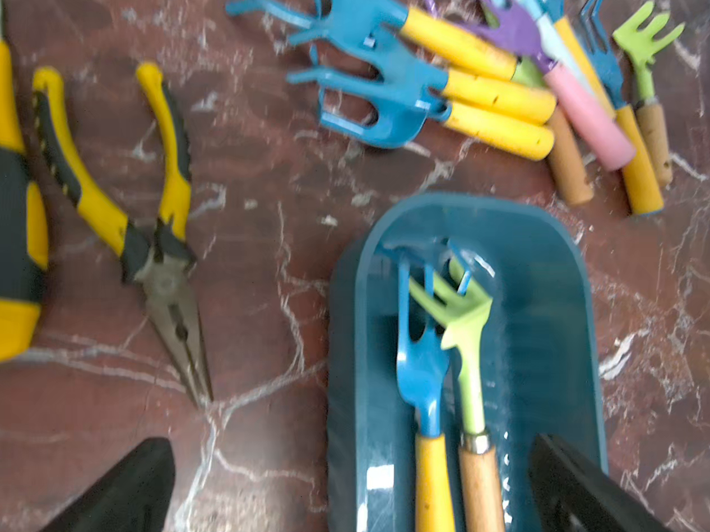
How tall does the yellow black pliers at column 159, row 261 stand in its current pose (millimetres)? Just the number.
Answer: 17
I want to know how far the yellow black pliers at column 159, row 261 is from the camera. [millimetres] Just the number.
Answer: 182
